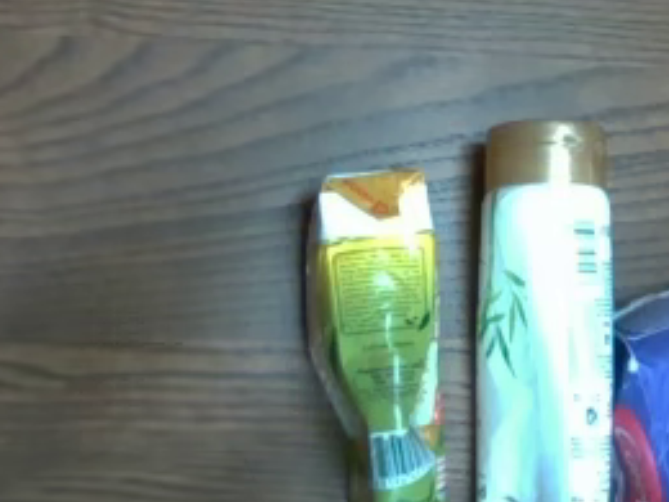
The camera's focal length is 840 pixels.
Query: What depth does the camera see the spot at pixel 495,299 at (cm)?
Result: around 31.5 cm
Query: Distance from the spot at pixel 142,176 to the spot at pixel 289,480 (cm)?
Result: around 13.5 cm
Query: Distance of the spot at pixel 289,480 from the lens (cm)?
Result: around 33.9 cm
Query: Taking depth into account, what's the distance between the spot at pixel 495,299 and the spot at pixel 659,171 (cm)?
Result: around 10.7 cm
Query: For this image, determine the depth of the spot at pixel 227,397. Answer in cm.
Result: around 34.0 cm
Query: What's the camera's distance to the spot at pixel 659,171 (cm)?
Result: around 35.8 cm
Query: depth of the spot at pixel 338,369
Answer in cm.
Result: around 29.1 cm
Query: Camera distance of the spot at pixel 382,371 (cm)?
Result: around 28.5 cm
